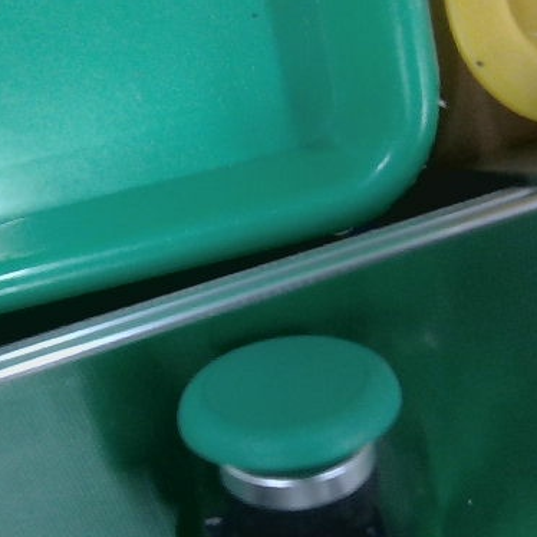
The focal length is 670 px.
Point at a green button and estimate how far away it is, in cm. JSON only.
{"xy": [286, 405], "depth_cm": 12.1}
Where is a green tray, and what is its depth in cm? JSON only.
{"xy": [15, 154], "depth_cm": 18.4}
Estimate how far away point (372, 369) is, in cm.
12.5
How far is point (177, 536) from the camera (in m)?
0.146
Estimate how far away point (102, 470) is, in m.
0.141
